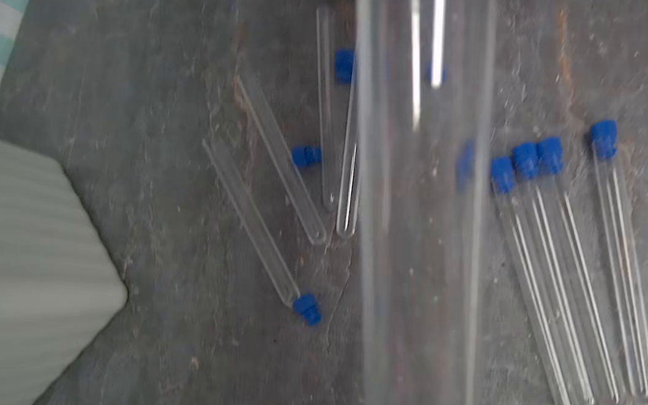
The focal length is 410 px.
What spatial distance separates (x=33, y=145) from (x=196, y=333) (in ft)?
0.874

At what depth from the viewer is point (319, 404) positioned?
29.2cm

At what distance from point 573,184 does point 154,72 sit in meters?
0.374

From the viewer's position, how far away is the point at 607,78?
0.796ft

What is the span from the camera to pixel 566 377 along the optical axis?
0.718ft

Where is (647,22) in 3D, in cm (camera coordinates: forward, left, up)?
(23.8, -21.0, 11.1)

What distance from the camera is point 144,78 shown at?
1.429ft

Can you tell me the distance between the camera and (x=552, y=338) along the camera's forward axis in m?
0.227

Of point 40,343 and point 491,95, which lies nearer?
point 491,95

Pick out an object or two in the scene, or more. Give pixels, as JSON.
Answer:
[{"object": "tube", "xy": [421, 266]}]

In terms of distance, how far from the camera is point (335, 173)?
1.059 ft

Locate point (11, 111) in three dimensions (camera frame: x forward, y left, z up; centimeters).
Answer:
(51.1, 30.5, 8.2)

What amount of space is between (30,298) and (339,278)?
20.0 centimetres

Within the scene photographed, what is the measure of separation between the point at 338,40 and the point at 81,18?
29.1 centimetres

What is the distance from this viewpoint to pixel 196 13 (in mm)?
422

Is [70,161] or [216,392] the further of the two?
[70,161]

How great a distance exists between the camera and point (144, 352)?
1.227 ft

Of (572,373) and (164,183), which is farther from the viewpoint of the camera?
(164,183)
